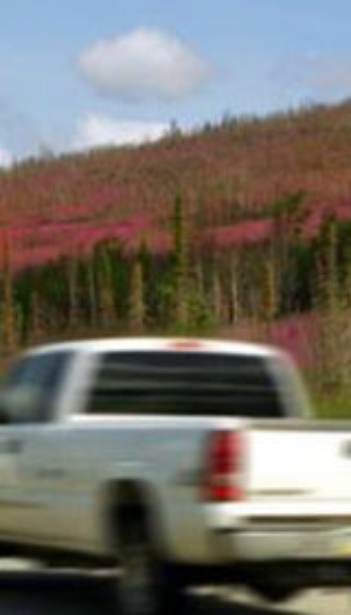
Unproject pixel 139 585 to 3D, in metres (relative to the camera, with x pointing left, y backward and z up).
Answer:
(0.22, -11.53, -1.66)

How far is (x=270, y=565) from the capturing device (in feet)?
35.8

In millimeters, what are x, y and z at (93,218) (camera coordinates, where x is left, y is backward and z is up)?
(3093, -72460, 3346)

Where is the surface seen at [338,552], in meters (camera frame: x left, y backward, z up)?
(-0.94, -10.97, -1.40)

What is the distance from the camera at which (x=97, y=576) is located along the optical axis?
1632cm

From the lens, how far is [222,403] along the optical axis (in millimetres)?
13501

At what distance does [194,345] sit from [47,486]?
144cm

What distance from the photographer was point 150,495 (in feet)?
37.3

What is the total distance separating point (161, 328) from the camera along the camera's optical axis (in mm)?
46253

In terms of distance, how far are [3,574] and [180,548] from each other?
6016 mm

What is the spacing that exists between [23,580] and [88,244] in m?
46.8

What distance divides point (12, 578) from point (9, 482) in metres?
2.91

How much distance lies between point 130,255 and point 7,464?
44.9 meters

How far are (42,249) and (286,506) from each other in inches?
2083

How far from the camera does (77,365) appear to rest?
513 inches

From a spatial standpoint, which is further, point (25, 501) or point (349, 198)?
point (349, 198)

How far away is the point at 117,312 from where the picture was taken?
52064 mm

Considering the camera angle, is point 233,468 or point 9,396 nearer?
point 233,468

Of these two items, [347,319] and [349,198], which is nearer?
[347,319]

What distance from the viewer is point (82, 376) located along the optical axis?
12989 mm

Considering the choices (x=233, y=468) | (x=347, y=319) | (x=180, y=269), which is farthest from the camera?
(x=180, y=269)

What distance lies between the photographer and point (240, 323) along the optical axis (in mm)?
46259

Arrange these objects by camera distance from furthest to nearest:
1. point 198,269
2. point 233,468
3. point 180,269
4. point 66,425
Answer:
1. point 198,269
2. point 180,269
3. point 66,425
4. point 233,468
